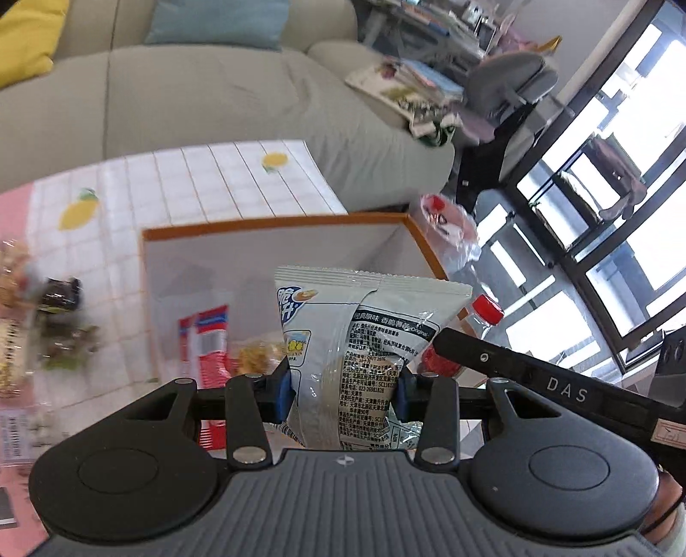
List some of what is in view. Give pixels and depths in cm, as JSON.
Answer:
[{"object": "yellow snack", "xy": [257, 357], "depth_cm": 28.3}, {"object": "lemon-print tablecloth", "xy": [206, 180], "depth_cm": 42.2}, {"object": "white snack bag", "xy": [364, 334], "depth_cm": 11.8}, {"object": "orange-rimmed white box", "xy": [274, 223], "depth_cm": 28.3}, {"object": "red-and-white packet", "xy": [206, 338], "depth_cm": 27.7}]

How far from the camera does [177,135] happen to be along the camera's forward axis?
453mm

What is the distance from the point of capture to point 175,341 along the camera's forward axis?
0.29 metres

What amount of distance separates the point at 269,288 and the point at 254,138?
0.34 metres

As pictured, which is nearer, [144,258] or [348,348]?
[348,348]

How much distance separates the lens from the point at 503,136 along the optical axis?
987 mm

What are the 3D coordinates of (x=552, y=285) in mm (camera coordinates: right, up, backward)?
(1346, 9, -1771)

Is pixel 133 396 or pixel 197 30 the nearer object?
pixel 133 396

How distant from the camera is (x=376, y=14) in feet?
3.35

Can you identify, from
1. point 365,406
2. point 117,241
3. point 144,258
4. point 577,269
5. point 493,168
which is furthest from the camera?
point 577,269

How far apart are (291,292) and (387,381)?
0.05m

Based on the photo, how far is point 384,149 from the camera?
0.78 metres

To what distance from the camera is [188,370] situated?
0.877 ft

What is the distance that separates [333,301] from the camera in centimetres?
12.3

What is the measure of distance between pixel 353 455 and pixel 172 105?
66.2cm

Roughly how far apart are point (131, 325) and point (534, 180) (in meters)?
2.17

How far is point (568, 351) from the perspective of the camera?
1660mm

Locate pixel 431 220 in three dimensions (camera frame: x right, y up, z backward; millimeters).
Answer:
(254, 196, -905)
